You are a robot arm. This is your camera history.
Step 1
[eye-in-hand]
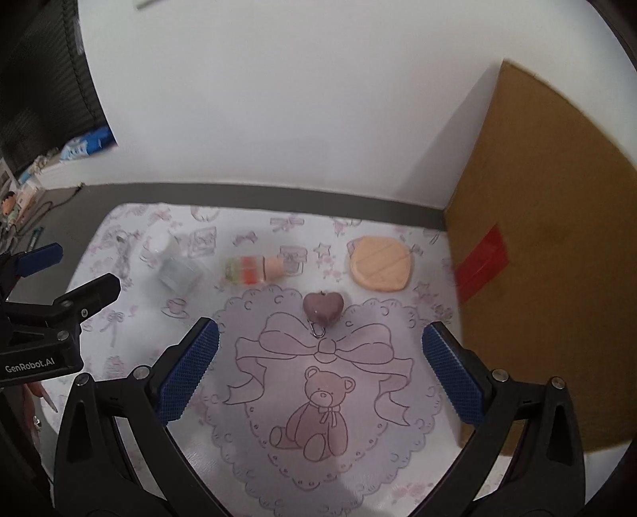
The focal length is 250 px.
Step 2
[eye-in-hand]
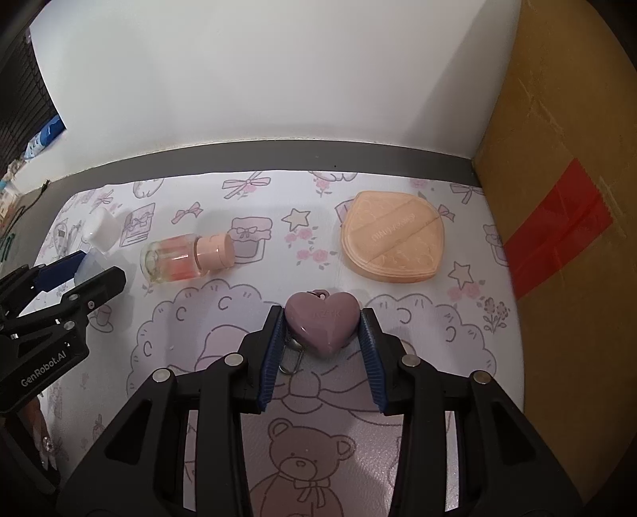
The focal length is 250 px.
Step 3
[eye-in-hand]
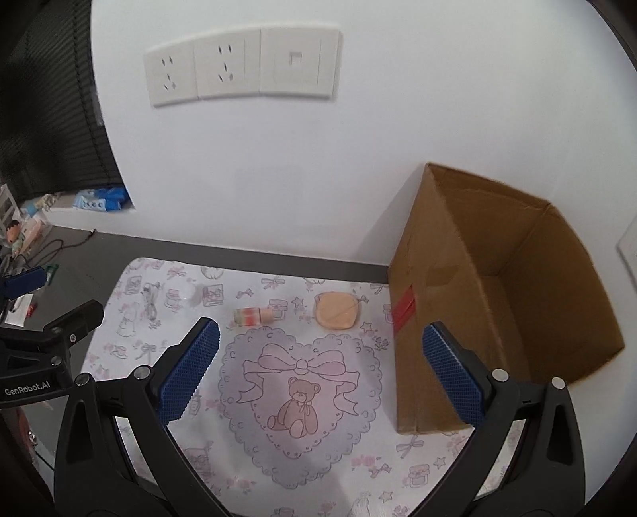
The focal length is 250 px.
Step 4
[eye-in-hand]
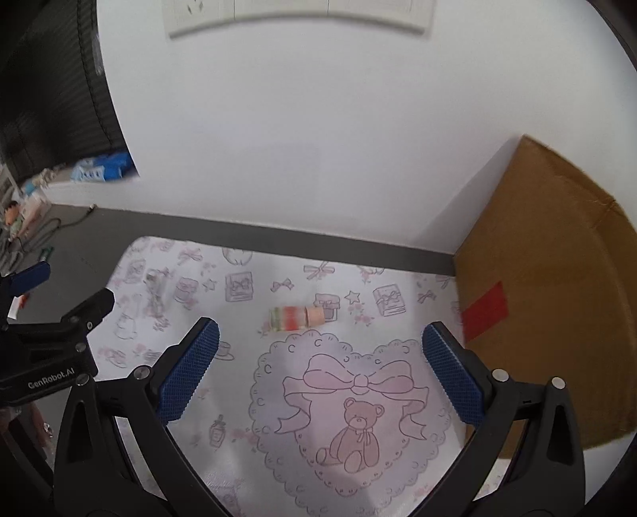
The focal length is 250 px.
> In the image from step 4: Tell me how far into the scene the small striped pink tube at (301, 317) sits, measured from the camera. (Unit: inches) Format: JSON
{"estimate_in": 10.2}
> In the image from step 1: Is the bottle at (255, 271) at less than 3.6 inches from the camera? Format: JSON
{"estimate": false}
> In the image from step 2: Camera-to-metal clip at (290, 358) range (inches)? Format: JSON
{"estimate_in": 4.6}
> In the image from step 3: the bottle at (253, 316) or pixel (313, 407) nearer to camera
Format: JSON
{"estimate": "pixel (313, 407)"}
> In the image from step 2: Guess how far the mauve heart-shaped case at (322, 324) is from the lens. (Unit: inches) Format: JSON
{"estimate_in": 4.2}
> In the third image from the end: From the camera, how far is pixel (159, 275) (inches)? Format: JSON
{"estimate_in": 5.1}
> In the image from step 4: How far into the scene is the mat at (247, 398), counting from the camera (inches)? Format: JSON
{"estimate_in": 8.6}
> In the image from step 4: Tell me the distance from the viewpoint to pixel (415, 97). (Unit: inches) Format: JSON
{"estimate_in": 7.3}
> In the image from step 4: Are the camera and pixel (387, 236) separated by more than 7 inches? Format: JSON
{"estimate": true}
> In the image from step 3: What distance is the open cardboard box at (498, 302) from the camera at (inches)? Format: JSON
{"estimate_in": 14.9}
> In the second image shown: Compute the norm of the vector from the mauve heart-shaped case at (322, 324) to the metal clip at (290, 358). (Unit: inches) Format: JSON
{"estimate_in": 1.2}
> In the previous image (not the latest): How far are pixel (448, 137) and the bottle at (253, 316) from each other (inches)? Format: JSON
{"estimate_in": 14.2}
